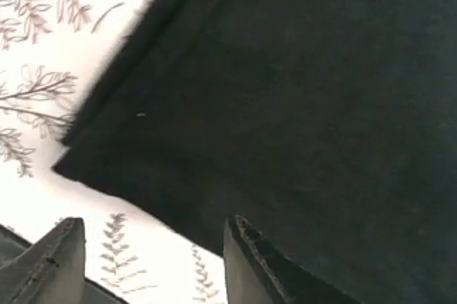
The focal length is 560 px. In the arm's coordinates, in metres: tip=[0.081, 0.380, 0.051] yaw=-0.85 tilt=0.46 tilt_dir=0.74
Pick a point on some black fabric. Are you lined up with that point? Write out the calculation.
Black fabric: at (371, 69)
Where the gripper would land: (156, 179)
Error right in the picture: about 0.064 m
Error up in the picture: about 0.035 m
Picture right, in the arm's axes = (cos(yaw), sin(yaw)) = (cos(-0.85), sin(-0.85)) = (0.660, -0.751)
Picture up, in the arm's axes = (-sin(yaw), cos(yaw)) = (0.751, 0.660)
Move = error right * picture right + error up * picture up = 0.064 * (0.660, -0.751) + 0.035 * (0.751, 0.660) = (0.069, -0.025) m
New position = tip + move = (0.081, 0.380) + (0.069, -0.025) = (0.150, 0.355) m
Length of the move = sqrt(0.069^2 + (-0.025)^2) = 0.073 m
Lined up (within 0.02 m)? 0.073 >= 0.02, so no
